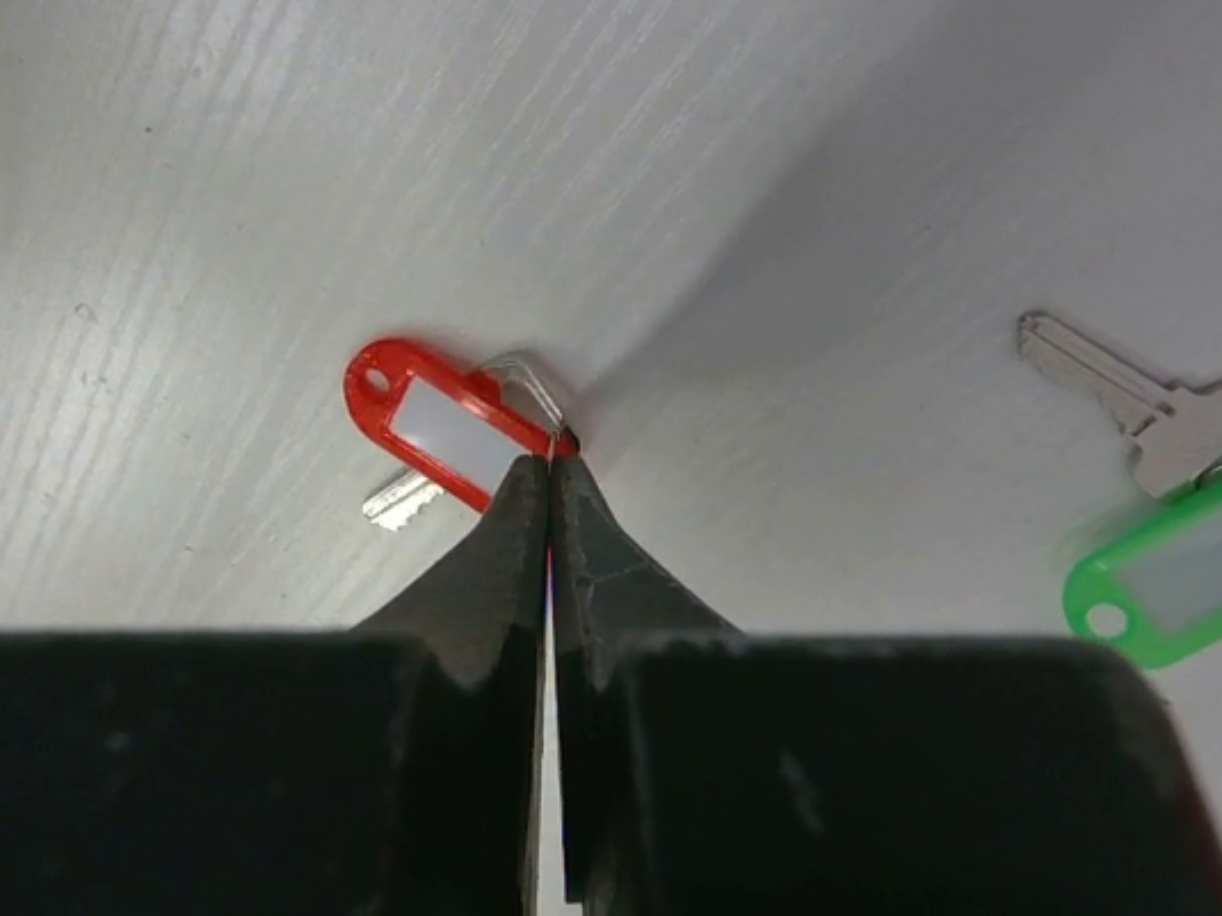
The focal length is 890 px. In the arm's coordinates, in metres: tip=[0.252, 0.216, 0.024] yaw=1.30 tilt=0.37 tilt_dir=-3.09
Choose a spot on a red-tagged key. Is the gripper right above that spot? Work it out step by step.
Red-tagged key: at (437, 414)
Spot straight below the gripper: (561, 420)
Gap right in the picture ≈ -0.022 m
Gap up in the picture ≈ 0.002 m
Picture right, in the arm's axes = (cos(yaw), sin(yaw)) = (cos(1.30), sin(1.30)) = (0.267, 0.964)
Picture up, in the arm's axes = (-sin(yaw), cos(yaw)) = (-0.964, 0.267)
Move = gap right · picture right + gap up · picture up = -0.022 · (0.267, 0.964) + 0.002 · (-0.964, 0.267) = (-0.008, -0.021) m
New position = tip + move = (0.252, 0.216) + (-0.008, -0.021) = (0.244, 0.195) m
Length of the move = √((-0.008)² + (-0.021)²) = 0.022 m
Lined up (within 0.02 m)? 0.022 ≥ 0.02, so no
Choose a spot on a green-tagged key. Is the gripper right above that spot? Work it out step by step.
Green-tagged key: at (1204, 572)
Spot straight below the gripper: (561, 420)
Gap right in the picture ≈ 0.111 m
Gap up in the picture ≈ -0.015 m
Picture right, in the arm's axes = (cos(yaw), sin(yaw)) = (cos(1.30), sin(1.30)) = (0.267, 0.964)
Picture up, in the arm's axes = (-sin(yaw), cos(yaw)) = (-0.964, 0.267)
Move = gap right · picture right + gap up · picture up = 0.111 · (0.267, 0.964) + (-0.015) · (-0.964, 0.267) = (0.044, 0.103) m
New position = tip + move = (0.252, 0.216) + (0.044, 0.103) = (0.296, 0.319) m
Length of the move = √(0.044² + 0.103²) = 0.112 m
Lined up (within 0.02 m)? 0.112 ≥ 0.02, so no
